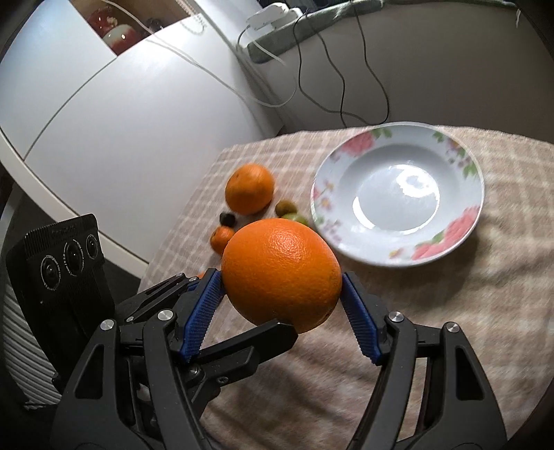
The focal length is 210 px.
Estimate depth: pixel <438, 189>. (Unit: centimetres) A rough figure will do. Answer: Roughly 17 cm
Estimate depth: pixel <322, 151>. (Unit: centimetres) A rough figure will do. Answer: Roughly 31 cm
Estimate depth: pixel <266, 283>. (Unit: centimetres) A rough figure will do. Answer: Roughly 9 cm
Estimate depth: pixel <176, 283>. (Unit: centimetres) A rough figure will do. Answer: Roughly 16 cm
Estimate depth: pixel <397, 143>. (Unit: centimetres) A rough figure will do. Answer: Roughly 21 cm
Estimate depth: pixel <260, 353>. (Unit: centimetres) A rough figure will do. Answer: Roughly 8 cm
